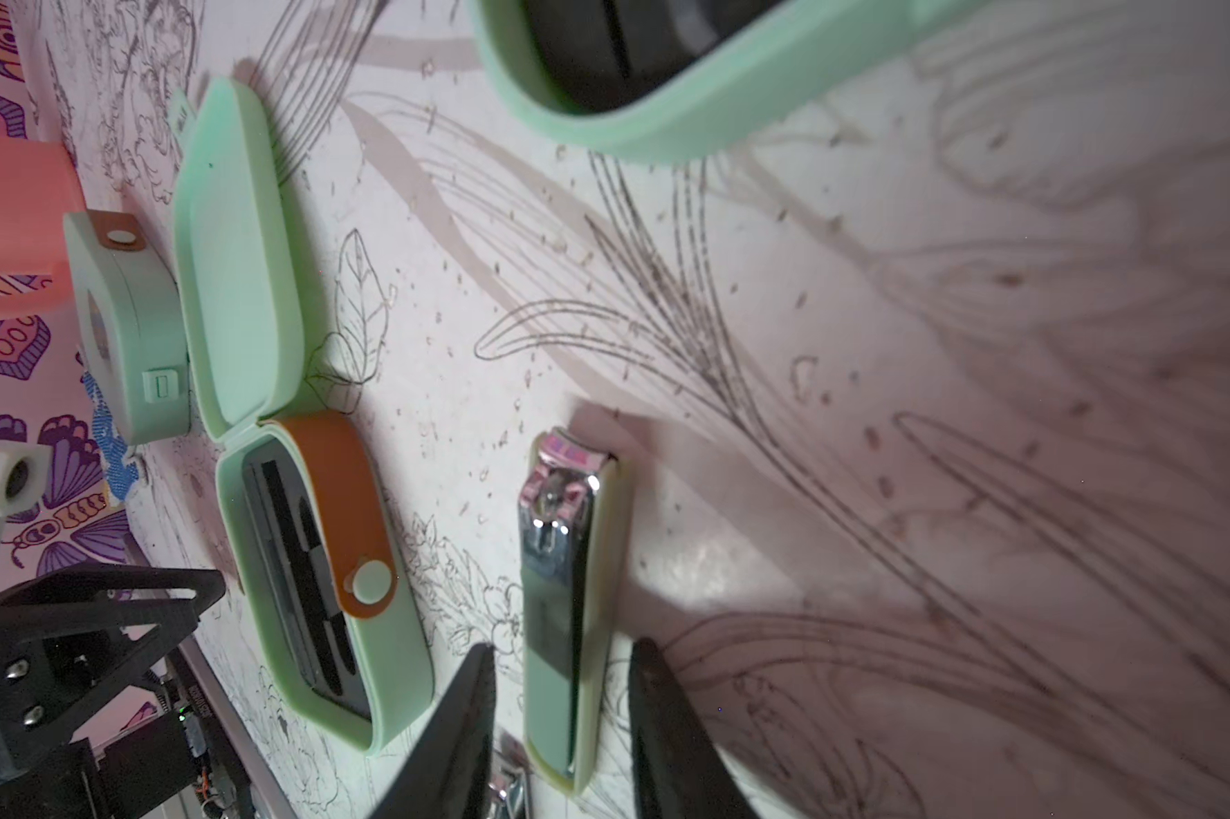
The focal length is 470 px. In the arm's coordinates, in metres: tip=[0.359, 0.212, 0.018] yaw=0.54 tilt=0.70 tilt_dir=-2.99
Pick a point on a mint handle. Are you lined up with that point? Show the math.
Mint handle: at (560, 574)
Going straight down, the gripper lands at: (569, 668)
Gap right in the picture: about 0.000 m
Gap up in the picture: about 0.022 m
Picture right, in the arm's axes = (cos(yaw), sin(yaw)) = (cos(0.54), sin(0.54)) = (0.858, 0.514)
Picture up, in the arm's axes = (-sin(yaw), cos(yaw)) = (-0.514, 0.858)
Move = gap right * picture right + gap up * picture up = 0.000 * (0.858, 0.514) + 0.022 * (-0.514, 0.858) = (-0.011, 0.019) m
New position = tip + move = (0.359, 0.212) + (-0.011, 0.019) = (0.348, 0.231) m
Length of the move = sqrt((-0.011)^2 + 0.019^2) = 0.022 m
Lined up (within 0.02 m)? 0.022 >= 0.02, so no
